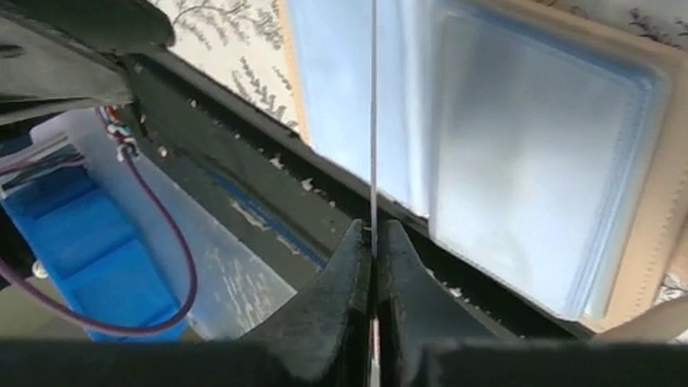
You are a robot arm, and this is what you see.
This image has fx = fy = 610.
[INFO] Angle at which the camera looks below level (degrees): 25
